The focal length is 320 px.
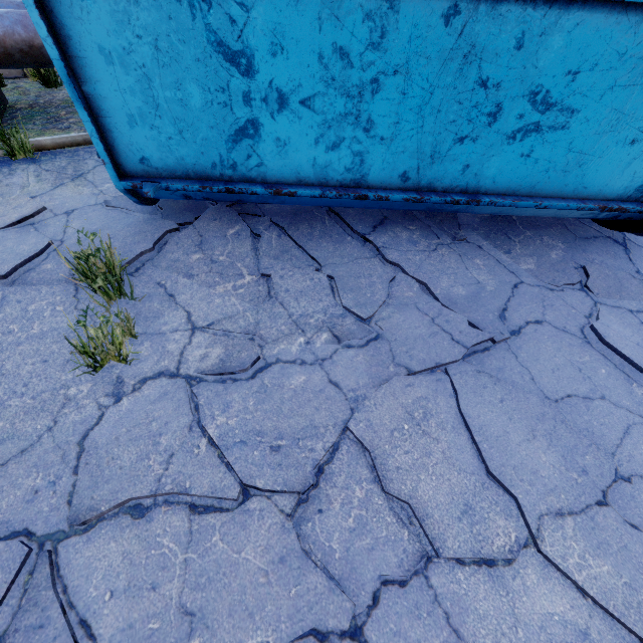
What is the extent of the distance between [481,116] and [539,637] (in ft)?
10.2

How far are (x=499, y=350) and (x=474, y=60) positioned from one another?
6.74 feet

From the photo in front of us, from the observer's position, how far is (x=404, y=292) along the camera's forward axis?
2.91 meters

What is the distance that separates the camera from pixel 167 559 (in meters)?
1.60

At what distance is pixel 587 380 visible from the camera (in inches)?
97.4

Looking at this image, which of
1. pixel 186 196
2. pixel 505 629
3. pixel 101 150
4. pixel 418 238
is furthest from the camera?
pixel 418 238

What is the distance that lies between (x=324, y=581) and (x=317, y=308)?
1812 millimetres

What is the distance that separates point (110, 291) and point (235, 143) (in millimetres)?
1545

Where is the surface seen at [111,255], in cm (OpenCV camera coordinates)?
(-165, -52, 252)

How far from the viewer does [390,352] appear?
2.51 meters

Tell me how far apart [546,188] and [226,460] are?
11.1 feet

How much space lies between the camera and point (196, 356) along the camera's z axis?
7.90ft

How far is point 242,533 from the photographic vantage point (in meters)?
1.65

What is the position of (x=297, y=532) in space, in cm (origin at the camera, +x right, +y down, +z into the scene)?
(-13, 113, 172)

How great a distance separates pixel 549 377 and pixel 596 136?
1.90 m

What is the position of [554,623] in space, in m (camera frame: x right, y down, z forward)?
(1.12, 1.45, 1.55)

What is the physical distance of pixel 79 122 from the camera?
513cm

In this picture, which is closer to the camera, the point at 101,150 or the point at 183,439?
the point at 183,439

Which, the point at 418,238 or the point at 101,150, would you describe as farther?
the point at 418,238

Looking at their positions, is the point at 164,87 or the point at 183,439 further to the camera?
the point at 164,87

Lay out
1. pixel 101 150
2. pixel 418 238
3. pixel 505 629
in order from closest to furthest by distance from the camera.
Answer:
pixel 505 629 → pixel 101 150 → pixel 418 238

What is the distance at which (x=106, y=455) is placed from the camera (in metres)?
1.91

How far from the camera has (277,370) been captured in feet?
7.77
